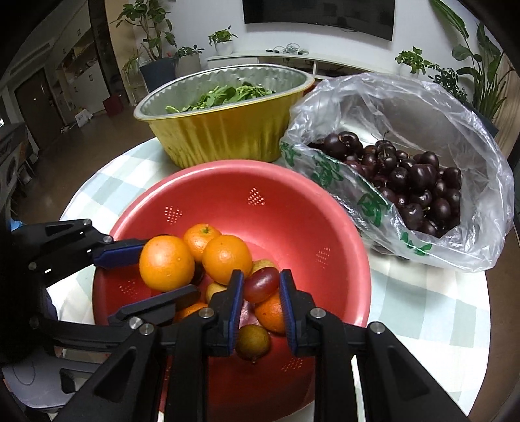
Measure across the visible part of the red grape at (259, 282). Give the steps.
Physical size ≈ 1.9 cm
Opposite edges: (252, 274), (271, 296)
Apparent size = √((271 - 252)² + (296 - 274)²) = 29 px
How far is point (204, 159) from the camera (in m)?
0.210
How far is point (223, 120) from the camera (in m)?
0.165
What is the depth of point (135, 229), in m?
0.146
